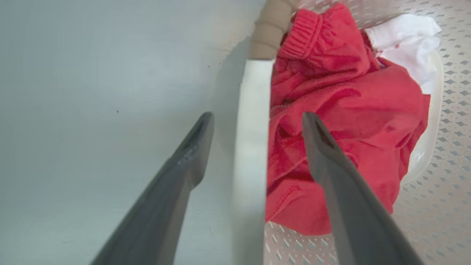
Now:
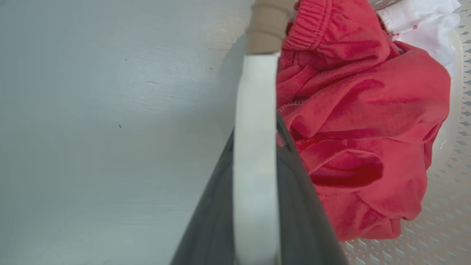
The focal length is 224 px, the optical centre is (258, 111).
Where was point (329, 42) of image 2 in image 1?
[318, 54]
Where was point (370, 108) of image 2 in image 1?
[349, 114]
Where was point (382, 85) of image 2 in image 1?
[359, 94]
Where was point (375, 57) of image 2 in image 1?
[355, 70]
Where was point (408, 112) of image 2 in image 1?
[381, 119]
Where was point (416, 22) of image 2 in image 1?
[398, 42]
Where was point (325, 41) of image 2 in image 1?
[314, 52]
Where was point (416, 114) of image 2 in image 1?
[388, 121]
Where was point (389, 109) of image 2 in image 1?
[365, 116]
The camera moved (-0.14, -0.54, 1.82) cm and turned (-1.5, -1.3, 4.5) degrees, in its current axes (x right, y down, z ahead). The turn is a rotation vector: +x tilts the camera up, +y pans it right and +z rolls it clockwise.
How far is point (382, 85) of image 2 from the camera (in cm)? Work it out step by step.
Same point in image 1: (359, 94)
Lens distortion: small
Without the rotation = (359, 94) rotated by (1.5, 1.3, -4.5) degrees = (364, 80)
Parallax in x = 364 - 382 = -18 px
Pixels from centre = 364 - 258 = 106 px
Depth = (focal length × move right - pixels from centre × move ahead) / parallax = (224 × (-0.14) - 106 × 1.82) / (-18) = (-31.36 - 192.92) / (-18) = -224.28 / (-18) = 12.5 cm
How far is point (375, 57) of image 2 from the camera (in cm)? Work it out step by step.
Same point in image 1: (355, 70)
Lens distortion: small
Without the rotation = (355, 70) rotated by (1.5, 1.3, -4.5) degrees = (358, 56)
Parallax in x = 358 - 375 = -17 px
Pixels from centre = 358 - 258 = 100 px
Depth = (focal length × move right - pixels from centre × move ahead) / parallax = (224 × (-0.14) - 100 × 1.82) / (-17) = (-31.36 - 182) / (-17) = -213.36 / (-17) = 12.6 cm
